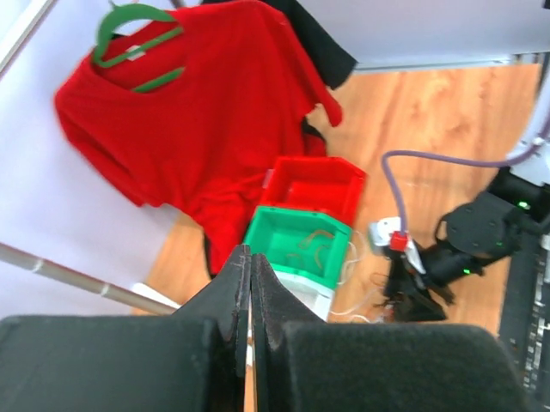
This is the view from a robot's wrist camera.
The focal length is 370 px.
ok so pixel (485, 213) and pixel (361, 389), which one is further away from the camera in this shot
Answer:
Looking at pixel (485, 213) and pixel (361, 389), the one further back is pixel (485, 213).
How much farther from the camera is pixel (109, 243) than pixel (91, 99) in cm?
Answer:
The depth gap between pixel (91, 99) and the farther pixel (109, 243) is 17.2 cm.
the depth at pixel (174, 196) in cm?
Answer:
The camera sees pixel (174, 196) at a depth of 82.5 cm.
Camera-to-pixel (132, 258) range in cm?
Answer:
As far as I can tell, pixel (132, 258) is 83.4 cm from the camera.
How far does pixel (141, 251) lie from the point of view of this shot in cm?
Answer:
The camera sees pixel (141, 251) at a depth of 85.2 cm.
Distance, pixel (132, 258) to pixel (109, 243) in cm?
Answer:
The direct distance between pixel (132, 258) and pixel (109, 243) works out to 7.7 cm.
